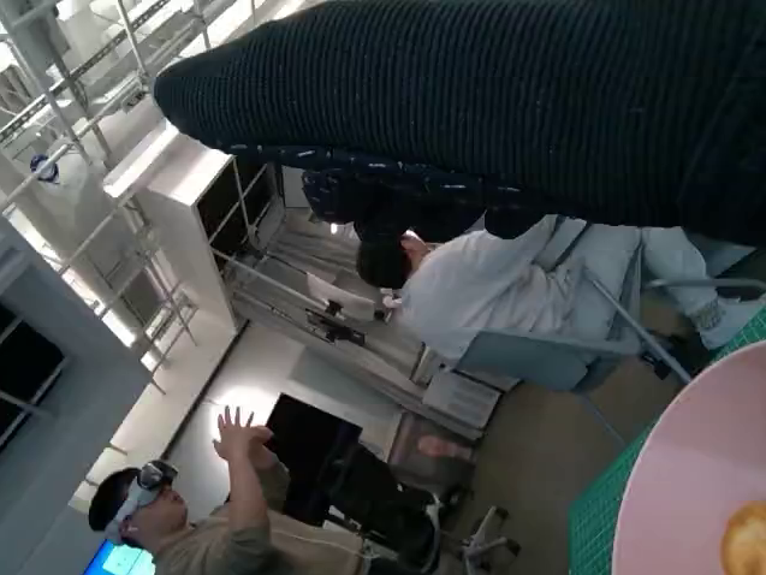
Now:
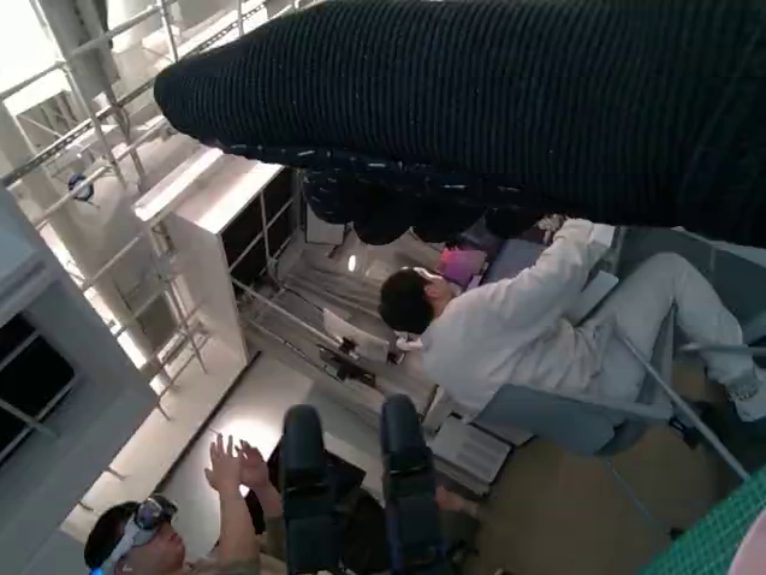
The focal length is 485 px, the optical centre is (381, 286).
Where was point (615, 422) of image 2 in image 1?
[587, 360]
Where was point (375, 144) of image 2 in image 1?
on the gripper
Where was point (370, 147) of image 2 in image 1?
on the gripper
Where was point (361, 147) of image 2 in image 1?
on the gripper
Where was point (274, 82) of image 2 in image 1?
on the gripper
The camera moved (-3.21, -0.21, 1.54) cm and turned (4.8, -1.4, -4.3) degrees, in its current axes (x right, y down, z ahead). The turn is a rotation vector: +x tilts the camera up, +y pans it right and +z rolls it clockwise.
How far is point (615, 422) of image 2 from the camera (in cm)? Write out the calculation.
Same point in image 1: (587, 360)
Lens distortion: small
Corrected for the turn = (587, 360) rotated by (-4.8, 1.4, 4.3) degrees = (597, 419)
Disparity in x = 597 − 615 = -18 px
Pixels from centre = 597 − 381 = 216 px
Depth = (focal length × move right − pixels from centre × move ahead) / disparity = (485 × (-3.21) − 216 × 1.54) / (-18) = (-1556.85 − 332.64) / (-18) = -1889.49 / (-18) = 105.0 cm
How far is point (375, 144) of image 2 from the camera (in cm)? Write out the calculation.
Same point in image 1: it moves with the camera, so can't triangulate
Depth ≈ 7.5 cm
